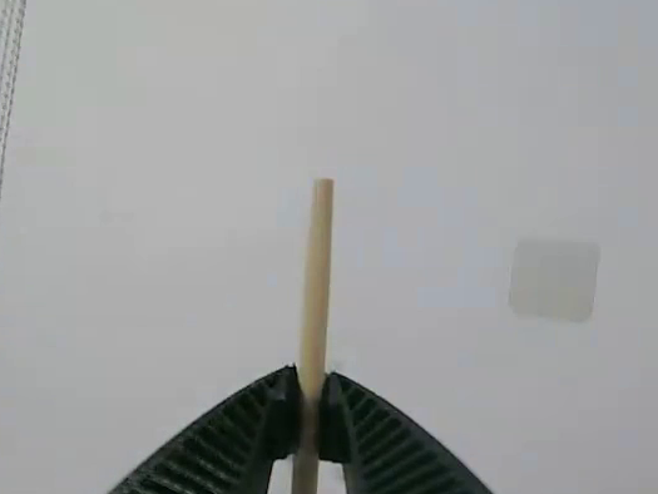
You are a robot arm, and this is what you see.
Compare the spot at pixel (326, 60) with the spot at pixel (575, 320): which one is closer to the camera? the spot at pixel (575, 320)
What's the range from the camera to the spot at pixel (454, 365)? 39.7 centimetres
Going by depth from the camera, is the spot at pixel (435, 320) the nearer one relative to the spot at pixel (119, 131)? yes
distance camera the spot at pixel (509, 492) 37.6 centimetres
